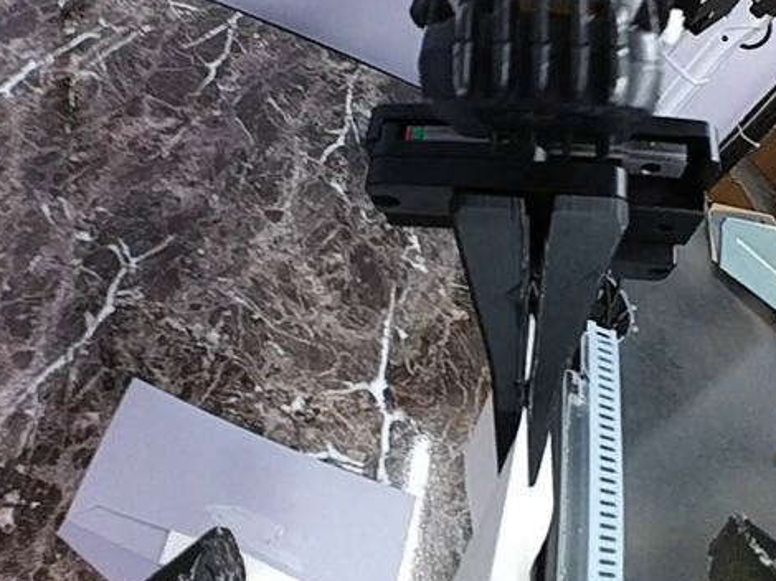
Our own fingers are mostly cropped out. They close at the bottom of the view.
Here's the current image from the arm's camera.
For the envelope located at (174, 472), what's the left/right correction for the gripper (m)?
0.193 to the left
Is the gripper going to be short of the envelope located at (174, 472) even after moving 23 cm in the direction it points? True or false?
false
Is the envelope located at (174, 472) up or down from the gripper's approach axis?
down
